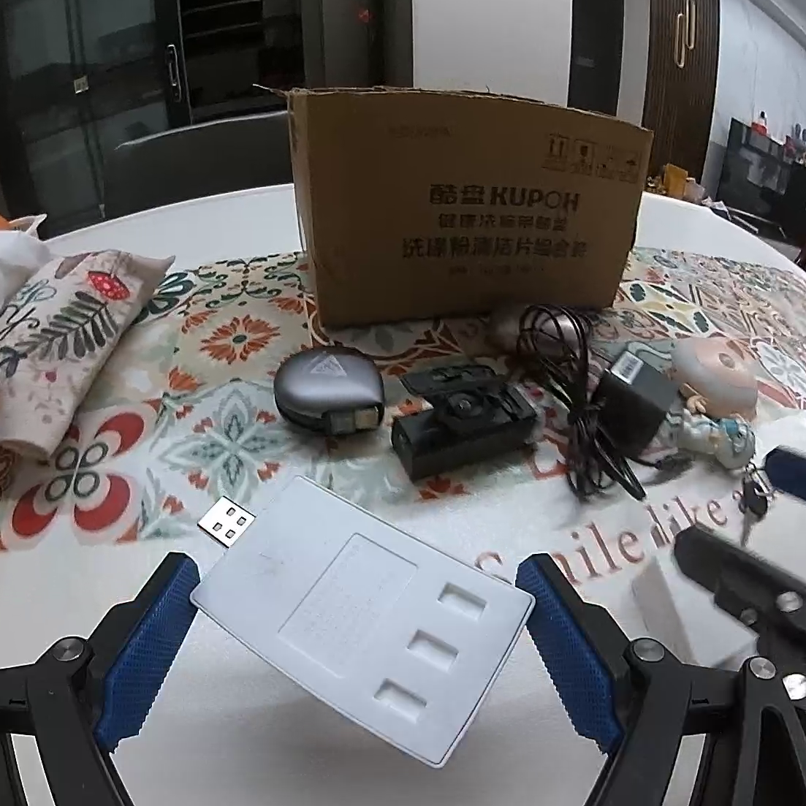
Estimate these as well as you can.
> If the doll keychain stays put and the black mount is nudged sideways toward it, is the black mount nudged left or right?
[a] right [b] left
a
> Going from the bottom of the image toward the top, which do you get to later: the doll keychain or the flat white USB hub?
[a] the doll keychain [b] the flat white USB hub
a
> Which way should the camera turn, left or right, for the doll keychain to still be visible after whatever is at the centre of the current view has left the frame?
[a] left [b] right
b
> If the flat white USB hub and the black mount were slid sideways until both sat on one line of sight from the camera, which would block the view of the other, the black mount or the flat white USB hub?
[a] the flat white USB hub [b] the black mount
a
> Sweeping the flat white USB hub away from the floral tissue pouch means moving it which way in the image, right or left?
[a] right [b] left
a
